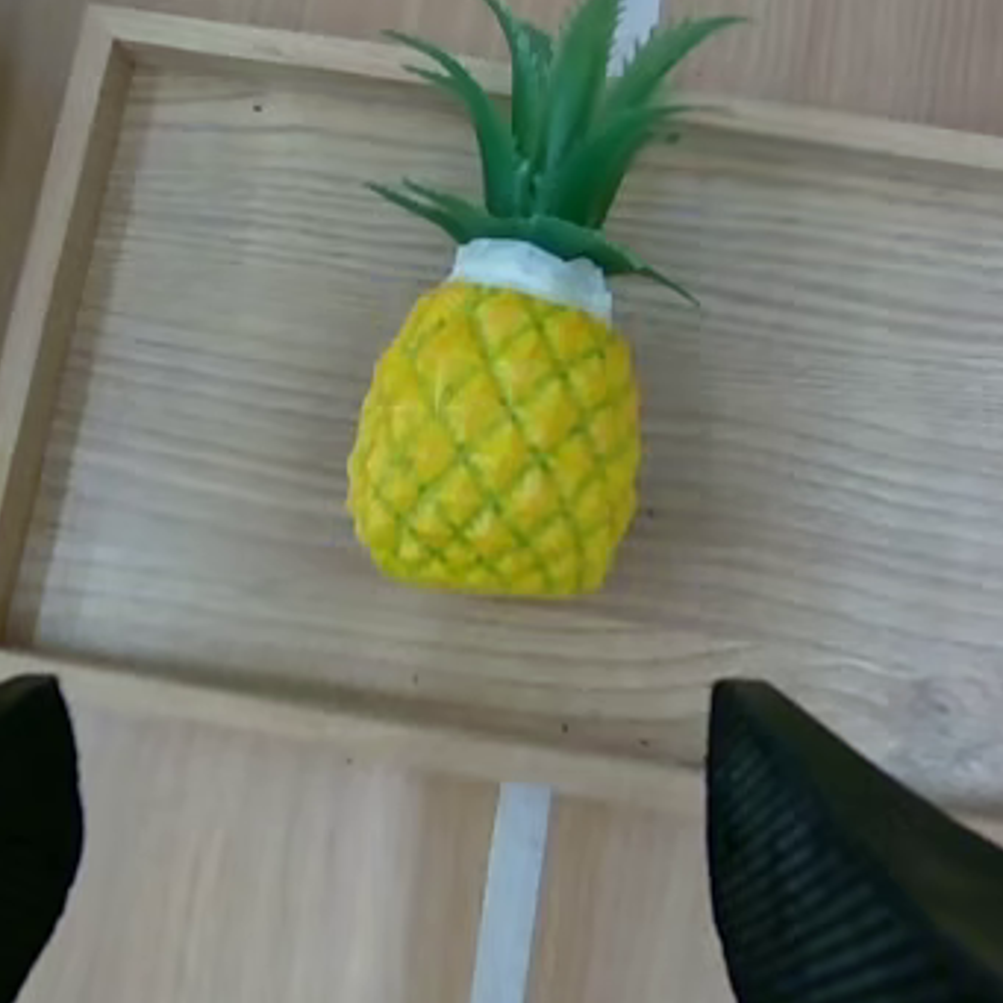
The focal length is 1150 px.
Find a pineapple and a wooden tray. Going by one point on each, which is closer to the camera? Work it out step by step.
Pineapple: at (495, 457), depth ≈ 20.9 cm
Wooden tray: at (907, 422), depth ≈ 26.5 cm
Compare the depths: 20.9 < 26.5
Closer to the camera: pineapple
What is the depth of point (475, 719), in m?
0.257
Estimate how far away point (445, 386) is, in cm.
21.3
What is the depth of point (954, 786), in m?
0.252
